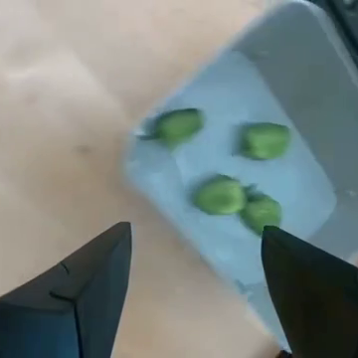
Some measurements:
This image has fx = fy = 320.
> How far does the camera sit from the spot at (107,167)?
0.242 meters or so.
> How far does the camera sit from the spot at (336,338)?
0.068 meters or so.
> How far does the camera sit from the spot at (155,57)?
0.239 meters or so.
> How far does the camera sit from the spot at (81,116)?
0.230 meters or so.
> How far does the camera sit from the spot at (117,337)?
0.268 meters or so.
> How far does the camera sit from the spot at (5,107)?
0.215 meters or so.
